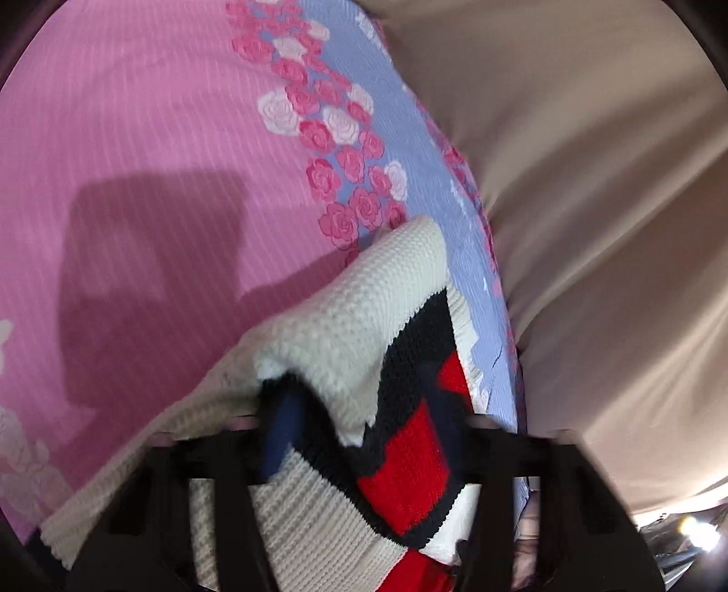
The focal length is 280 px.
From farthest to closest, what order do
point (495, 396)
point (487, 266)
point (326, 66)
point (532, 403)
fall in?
point (532, 403) → point (487, 266) → point (495, 396) → point (326, 66)

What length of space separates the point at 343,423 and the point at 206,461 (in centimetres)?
5.8

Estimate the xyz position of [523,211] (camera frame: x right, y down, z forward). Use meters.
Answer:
(0.278, -0.147, 0.413)

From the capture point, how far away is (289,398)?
0.091 metres

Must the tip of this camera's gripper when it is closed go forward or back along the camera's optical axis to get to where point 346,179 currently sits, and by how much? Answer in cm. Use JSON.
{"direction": "forward", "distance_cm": 5.6}

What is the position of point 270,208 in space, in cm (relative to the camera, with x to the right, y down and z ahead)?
(-4.9, -4.6, 13.7)

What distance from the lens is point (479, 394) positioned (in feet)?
1.089

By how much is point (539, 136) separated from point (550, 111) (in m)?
0.049

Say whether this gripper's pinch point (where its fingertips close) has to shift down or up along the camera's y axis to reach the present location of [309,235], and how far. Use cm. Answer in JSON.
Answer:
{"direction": "up", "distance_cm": 7.0}

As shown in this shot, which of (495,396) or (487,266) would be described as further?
(487,266)

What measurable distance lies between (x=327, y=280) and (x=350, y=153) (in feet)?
0.345

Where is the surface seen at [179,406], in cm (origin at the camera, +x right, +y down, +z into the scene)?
(-6.6, 4.0, 8.0)

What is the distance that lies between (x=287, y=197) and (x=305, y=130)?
0.190 feet

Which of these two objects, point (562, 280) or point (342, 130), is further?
point (562, 280)

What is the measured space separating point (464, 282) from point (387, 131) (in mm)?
194

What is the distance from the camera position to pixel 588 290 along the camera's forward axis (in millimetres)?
359

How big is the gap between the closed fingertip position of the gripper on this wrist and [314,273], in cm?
6.0

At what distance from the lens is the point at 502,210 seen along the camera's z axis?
44.8 centimetres

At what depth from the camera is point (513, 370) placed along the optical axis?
0.544 metres

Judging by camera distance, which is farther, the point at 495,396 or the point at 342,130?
the point at 495,396

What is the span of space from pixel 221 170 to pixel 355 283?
8.8 cm

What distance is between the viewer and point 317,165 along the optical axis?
16.6 cm

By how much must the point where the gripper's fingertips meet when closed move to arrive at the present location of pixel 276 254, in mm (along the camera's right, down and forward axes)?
(-44, -56, 7)

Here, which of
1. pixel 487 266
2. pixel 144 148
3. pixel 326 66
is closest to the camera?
pixel 144 148

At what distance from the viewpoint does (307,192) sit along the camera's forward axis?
0.516ft

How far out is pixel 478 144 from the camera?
387 millimetres

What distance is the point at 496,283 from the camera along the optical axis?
1.570 feet
